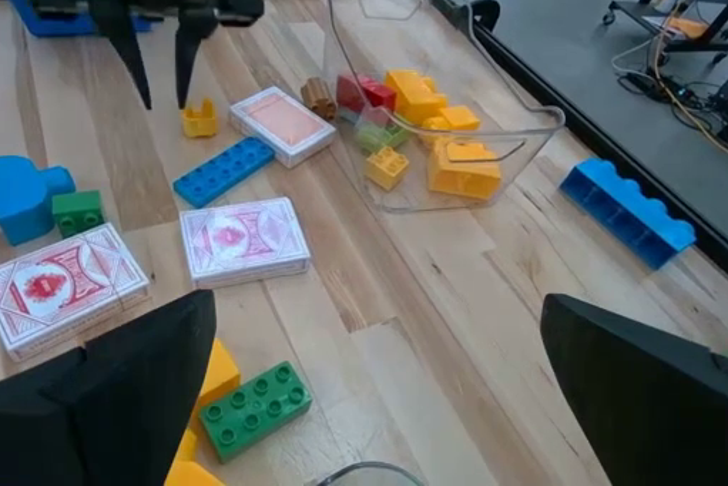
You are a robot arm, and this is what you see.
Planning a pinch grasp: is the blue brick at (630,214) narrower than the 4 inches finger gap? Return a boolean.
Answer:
true
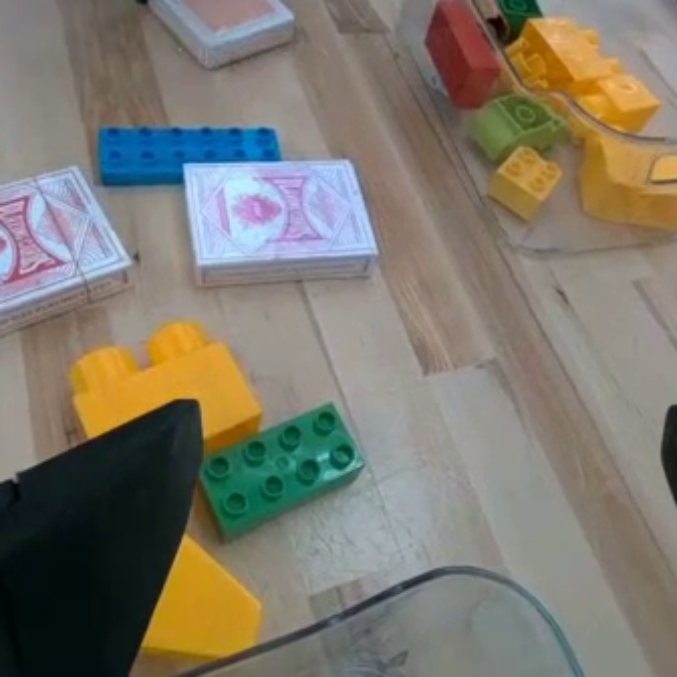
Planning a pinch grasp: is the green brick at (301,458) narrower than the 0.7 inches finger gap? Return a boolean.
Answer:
false
